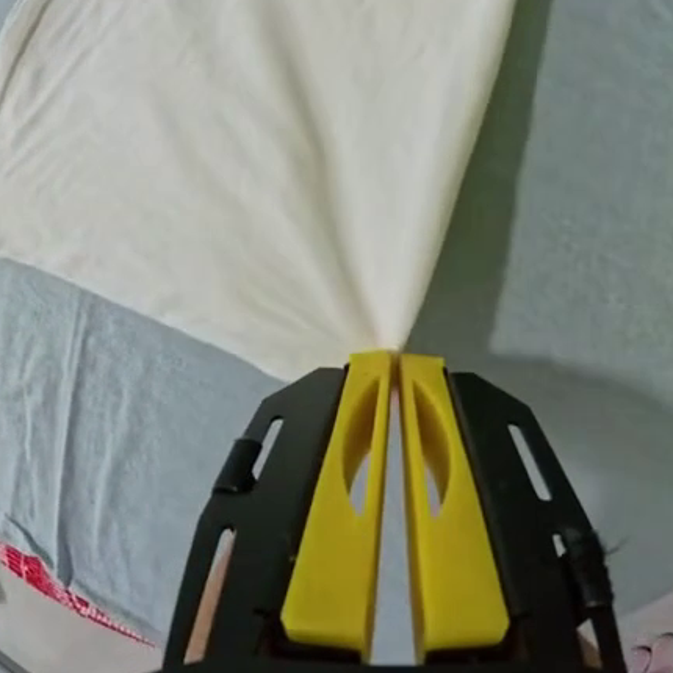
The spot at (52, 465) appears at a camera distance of 30cm.
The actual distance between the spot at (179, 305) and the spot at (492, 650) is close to 26cm.
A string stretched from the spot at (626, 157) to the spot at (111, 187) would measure 33cm.
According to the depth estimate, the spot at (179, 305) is 27cm from the camera.
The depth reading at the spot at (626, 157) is 21cm.
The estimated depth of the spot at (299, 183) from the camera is 26cm.
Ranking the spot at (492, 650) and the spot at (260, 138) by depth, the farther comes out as the spot at (260, 138).
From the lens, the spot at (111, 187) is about 27cm away.
